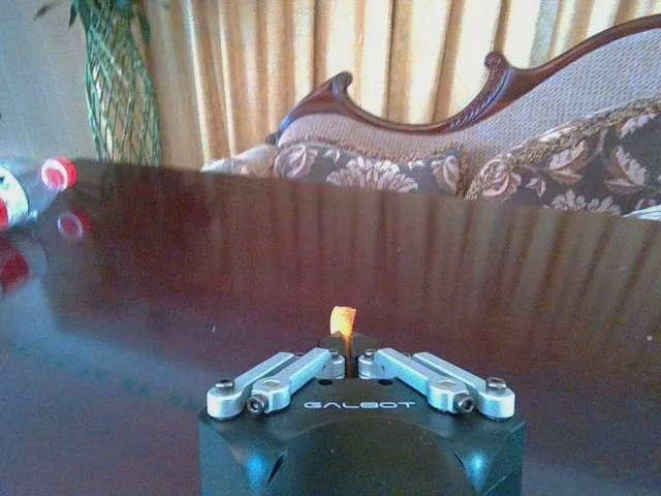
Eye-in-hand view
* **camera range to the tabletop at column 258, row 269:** 32.6 cm
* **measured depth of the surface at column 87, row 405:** 20.5 cm
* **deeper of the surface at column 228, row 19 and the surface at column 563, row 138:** the surface at column 228, row 19
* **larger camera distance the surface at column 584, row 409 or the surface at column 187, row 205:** the surface at column 187, row 205
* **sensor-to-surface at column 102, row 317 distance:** 27.0 cm
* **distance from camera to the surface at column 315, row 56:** 212.1 cm
